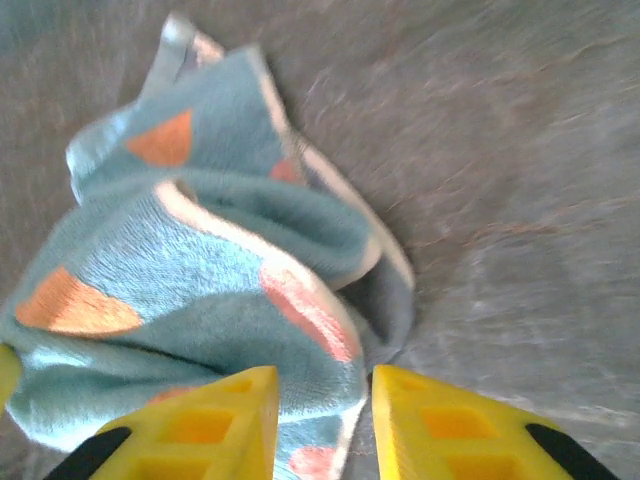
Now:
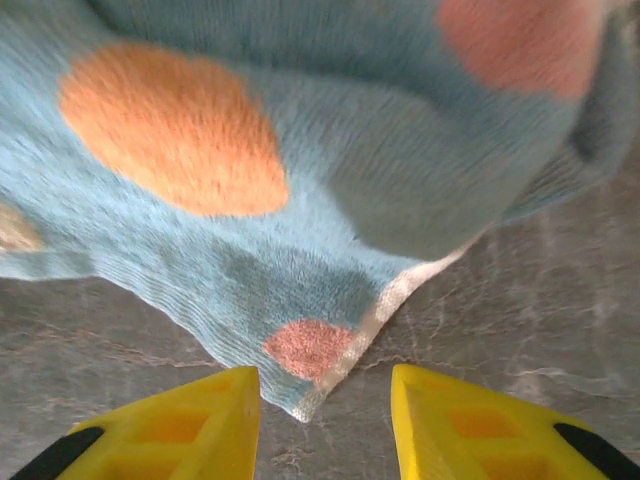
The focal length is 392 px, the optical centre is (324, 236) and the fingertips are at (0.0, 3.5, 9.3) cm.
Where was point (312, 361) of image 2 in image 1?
[316, 472]
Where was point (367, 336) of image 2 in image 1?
[344, 448]
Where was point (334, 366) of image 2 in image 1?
[328, 473]
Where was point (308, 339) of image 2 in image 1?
[309, 459]
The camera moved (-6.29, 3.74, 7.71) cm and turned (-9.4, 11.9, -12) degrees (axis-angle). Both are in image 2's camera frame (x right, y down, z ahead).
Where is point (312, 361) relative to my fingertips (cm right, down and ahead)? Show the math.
Same point in image 1: (316, 472)
Lens distortion: small
Corrected for the turn = (316, 472) rotated by (9.4, -11.9, 12) degrees = (196, 384)
Disparity in x = 196 − 312 = -116 px
Pixels from centre = 196 − 324 = -128 px
Depth = (focal length × move right − pixels from centre × move ahead) / disparity = (392 × (-6.29) − (-128) × 7.71) / (-116) = (-2465.68 − (-986.88)) / (-116) = -1478.8 / (-116) = 12.7 cm
Right of the camera = (x − centre x) × depth / focal length = (312 − 324) × 12.7 / 392 = -0.4 cm
Down from the camera = (y − centre y) × depth / focal length = (361 − 236) × 12.7 / 392 = 4.0 cm
From the fingertips = (right, down, depth) − fingertips = (-0.4, 4.0, 12.7) − (0.0, 3.5, 9.3) = (-0.4, 0.5, 3.4) cm
Would the fingertips close on that exact spot? no
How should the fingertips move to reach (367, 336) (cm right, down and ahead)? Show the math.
Same point in image 1: (344, 448)
Lens distortion: small
Corrected for the turn = (344, 448) rotated by (9.4, -11.9, 12) degrees = (228, 366)
Disparity in x = 228 − 367 = -139 px
Pixels from centre = 228 − 324 = -96 px
Depth = (focal length × move right − pixels from centre × move ahead) / disparity = (392 × (-6.29) − (-96) × 7.71) / (-139) = (-2465.68 − (-740.16)) / (-139) = -1725.52 / (-139) = 12.4 cm
Right of the camera = (x − centre x) × depth / focal length = (367 − 324) × 12.4 / 392 = 1.4 cm
Down from the camera = (y − centre y) × depth / focal length = (336 − 236) × 12.4 / 392 = 3.2 cm
From the fingertips = (right, down, depth) − fingertips = (1.4, 3.2, 12.4) − (0.0, 3.5, 9.3) = (1.4, -0.3, 3.1) cm
Would the fingertips close on that exact spot? no
